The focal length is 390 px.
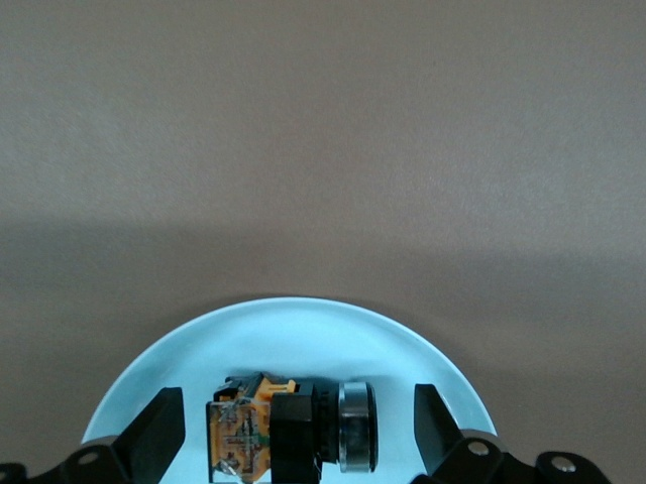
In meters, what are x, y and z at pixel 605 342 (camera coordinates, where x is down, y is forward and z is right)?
(0.046, 0.184, 0.132)

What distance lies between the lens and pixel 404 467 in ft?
0.603

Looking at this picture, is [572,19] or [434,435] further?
[572,19]

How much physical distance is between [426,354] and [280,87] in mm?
133

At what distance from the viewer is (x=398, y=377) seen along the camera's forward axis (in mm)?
180

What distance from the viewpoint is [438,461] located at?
0.115 m

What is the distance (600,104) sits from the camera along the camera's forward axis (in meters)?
0.176

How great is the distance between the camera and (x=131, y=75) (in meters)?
0.170

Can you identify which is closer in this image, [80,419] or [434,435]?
[434,435]

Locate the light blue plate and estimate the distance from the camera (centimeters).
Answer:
[302,334], 17.7 centimeters

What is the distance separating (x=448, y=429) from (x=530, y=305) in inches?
3.64

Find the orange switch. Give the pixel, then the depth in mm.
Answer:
(292,440), 150 mm

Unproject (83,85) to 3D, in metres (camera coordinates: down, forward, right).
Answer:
(-0.071, 0.170, -0.107)

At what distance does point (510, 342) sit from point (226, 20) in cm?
19.5

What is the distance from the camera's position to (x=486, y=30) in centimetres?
17.3

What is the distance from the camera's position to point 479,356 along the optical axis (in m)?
0.183

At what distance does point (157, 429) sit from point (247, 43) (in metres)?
0.157

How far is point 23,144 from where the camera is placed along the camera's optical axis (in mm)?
171
